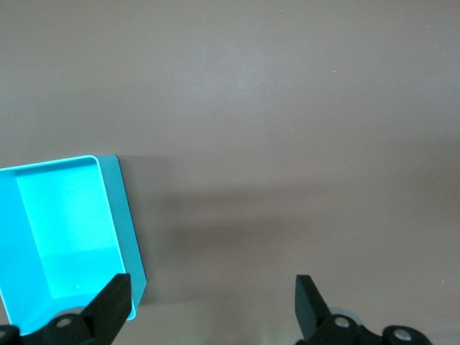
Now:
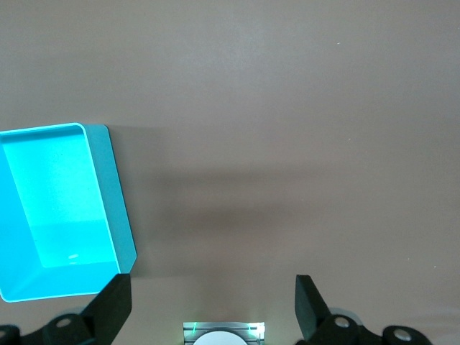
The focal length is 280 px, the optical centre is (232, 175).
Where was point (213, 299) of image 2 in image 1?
[224, 323]
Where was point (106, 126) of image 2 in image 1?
[117, 156]
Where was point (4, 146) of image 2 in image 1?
[18, 180]
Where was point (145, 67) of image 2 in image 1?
[153, 100]
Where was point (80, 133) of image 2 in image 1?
[93, 163]
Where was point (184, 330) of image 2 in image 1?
out of view
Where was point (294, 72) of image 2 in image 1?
[294, 99]
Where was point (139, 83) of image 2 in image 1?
[147, 115]
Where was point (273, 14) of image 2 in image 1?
[272, 48]
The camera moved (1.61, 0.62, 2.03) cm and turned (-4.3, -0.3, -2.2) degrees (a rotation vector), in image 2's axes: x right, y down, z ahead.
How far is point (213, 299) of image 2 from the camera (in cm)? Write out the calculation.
Same point in image 1: (224, 323)
Lens distortion: small
With the camera's turn undone = (224, 323) rotated by (4.3, 0.3, 2.2) degrees = (221, 297)
Parallax in x = 221 − 213 = 8 px, too small to triangulate
Depth ≈ 65.3 cm
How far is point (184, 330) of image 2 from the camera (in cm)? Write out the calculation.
Same point in image 1: out of view, so can't triangulate
Depth ≈ 67.7 cm
